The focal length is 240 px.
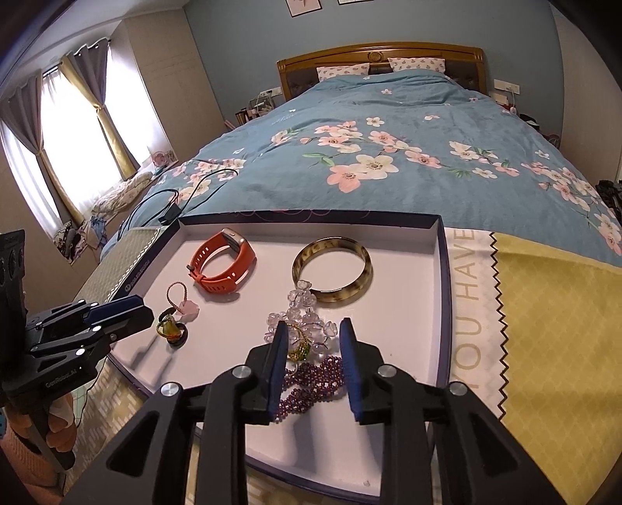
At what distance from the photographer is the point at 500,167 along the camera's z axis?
409 millimetres

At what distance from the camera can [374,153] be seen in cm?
46.3

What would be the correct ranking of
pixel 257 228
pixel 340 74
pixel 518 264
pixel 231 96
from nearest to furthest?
pixel 518 264
pixel 257 228
pixel 340 74
pixel 231 96

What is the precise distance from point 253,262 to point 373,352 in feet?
0.518

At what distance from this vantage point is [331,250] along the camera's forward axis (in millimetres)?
204

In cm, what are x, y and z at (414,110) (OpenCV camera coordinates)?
(44.2, -68.2, 79.3)

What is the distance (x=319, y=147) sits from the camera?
49.4 cm

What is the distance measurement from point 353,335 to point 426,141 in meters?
0.675

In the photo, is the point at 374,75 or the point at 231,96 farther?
the point at 231,96

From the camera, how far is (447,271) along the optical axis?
0.426 ft

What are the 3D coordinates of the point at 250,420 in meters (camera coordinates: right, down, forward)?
(-0.019, 0.048, 0.062)

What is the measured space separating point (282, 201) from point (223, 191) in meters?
0.172

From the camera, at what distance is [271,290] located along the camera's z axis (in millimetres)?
190

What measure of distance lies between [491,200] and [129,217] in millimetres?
1150

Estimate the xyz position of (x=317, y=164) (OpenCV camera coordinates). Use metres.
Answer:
(0.011, -0.206, 0.440)

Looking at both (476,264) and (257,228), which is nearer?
(476,264)

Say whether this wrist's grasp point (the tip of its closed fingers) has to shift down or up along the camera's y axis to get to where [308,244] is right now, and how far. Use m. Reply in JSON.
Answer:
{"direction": "up", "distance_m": 0.059}

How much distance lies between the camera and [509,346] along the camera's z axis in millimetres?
110

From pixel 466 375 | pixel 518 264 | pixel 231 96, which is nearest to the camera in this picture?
pixel 466 375

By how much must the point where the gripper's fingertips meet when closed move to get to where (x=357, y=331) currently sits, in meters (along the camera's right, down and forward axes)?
(0.028, 0.004, 0.021)

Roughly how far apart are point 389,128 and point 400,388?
757 millimetres

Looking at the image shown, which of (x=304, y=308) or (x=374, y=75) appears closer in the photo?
(x=304, y=308)

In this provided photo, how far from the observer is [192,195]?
0.674 metres

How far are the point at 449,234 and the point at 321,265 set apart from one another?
0.115 metres

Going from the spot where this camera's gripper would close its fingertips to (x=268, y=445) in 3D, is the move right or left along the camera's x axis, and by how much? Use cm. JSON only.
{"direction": "left", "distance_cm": 2.7}

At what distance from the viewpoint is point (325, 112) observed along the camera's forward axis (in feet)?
2.483

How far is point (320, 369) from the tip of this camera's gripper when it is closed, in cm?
2.6
